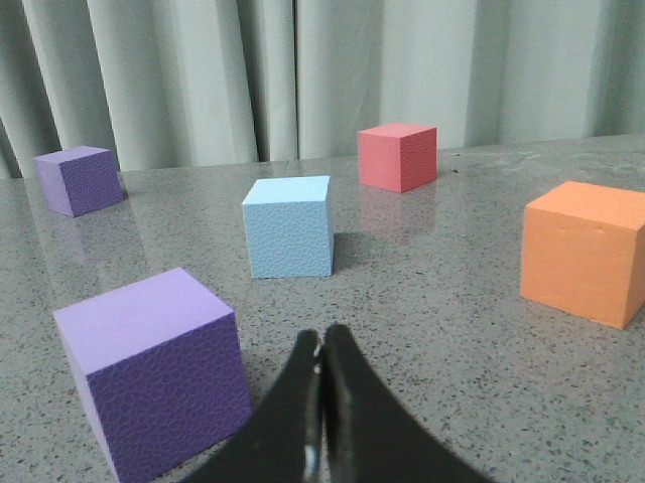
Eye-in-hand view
in this photo, which way does the pebbly blue block located at (287, 220) have to slide to end up at the purple cube located at (151, 344): right or left?
left

is the pebbly blue block located at (287, 220) more than 0.03 meters across
yes

Image question: is the pebbly blue block located at (287, 220) up or down from the purple cube located at (151, 344)?
up

Destination is the purple cube located at (151, 344). Moving the pebbly blue block located at (287, 220) there: closer to the camera or farther from the camera?
closer

